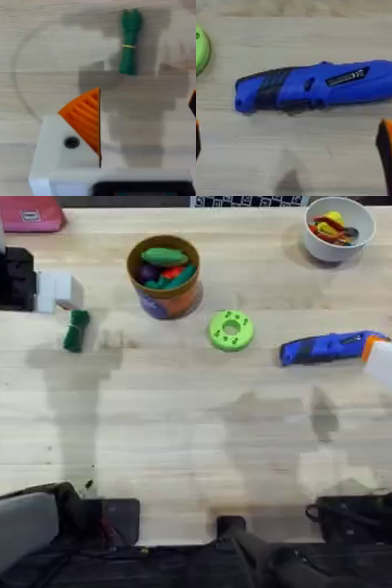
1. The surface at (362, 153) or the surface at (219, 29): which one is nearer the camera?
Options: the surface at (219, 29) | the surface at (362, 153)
the surface at (362, 153)
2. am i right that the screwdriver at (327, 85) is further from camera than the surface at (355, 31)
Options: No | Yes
No
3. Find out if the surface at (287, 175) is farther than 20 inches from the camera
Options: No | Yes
No
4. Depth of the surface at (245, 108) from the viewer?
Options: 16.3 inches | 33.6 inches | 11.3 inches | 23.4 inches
16.3 inches
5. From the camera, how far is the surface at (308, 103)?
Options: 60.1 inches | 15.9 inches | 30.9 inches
15.9 inches
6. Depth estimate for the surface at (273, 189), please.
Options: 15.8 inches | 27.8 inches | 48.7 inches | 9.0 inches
15.8 inches
